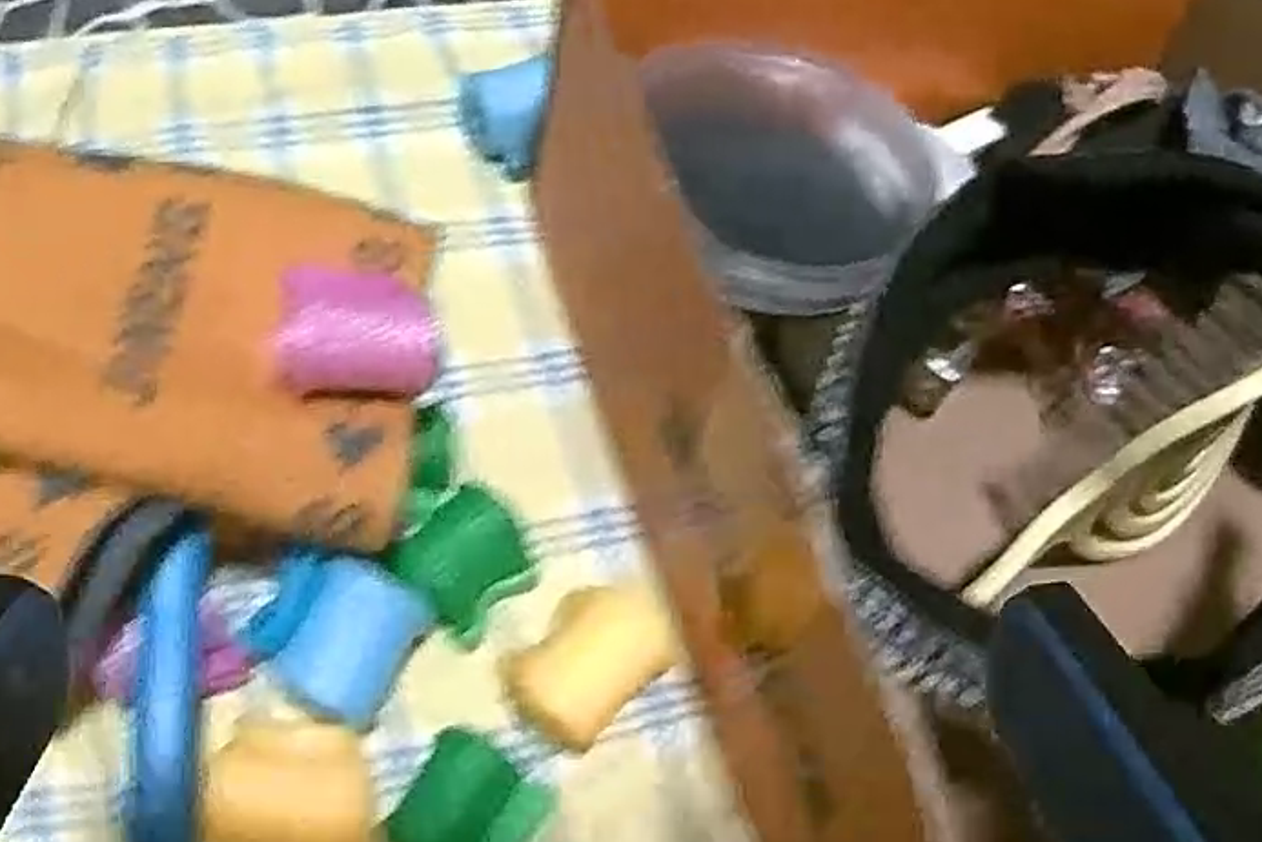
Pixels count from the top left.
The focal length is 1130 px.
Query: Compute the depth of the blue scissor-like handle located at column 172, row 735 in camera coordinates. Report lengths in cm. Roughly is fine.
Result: 20
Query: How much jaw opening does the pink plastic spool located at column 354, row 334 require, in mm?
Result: 34
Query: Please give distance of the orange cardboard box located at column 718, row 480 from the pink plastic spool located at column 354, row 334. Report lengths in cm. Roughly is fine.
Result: 8
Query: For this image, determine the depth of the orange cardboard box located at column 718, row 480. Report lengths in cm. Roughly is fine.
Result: 21
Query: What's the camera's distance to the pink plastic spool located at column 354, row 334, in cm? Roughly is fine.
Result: 23
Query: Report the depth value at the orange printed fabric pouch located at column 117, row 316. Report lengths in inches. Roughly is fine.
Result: 9
